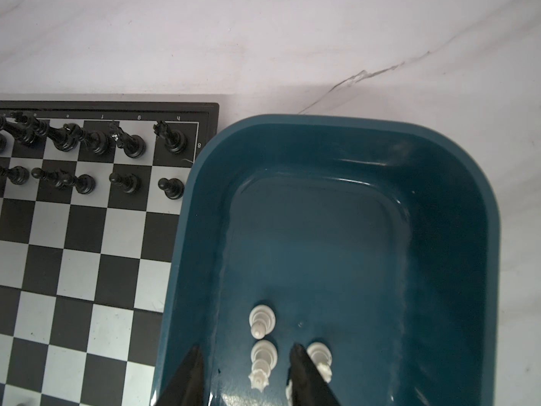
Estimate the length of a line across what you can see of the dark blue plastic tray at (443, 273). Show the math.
Physical span ≈ 16.6 cm
Edges: (168, 283), (497, 292)
Span in pixels = √((497 − 168)² + (292 − 283)²) = 329 px
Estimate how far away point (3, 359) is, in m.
0.214
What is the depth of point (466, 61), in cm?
19.6
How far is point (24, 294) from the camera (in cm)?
21.8
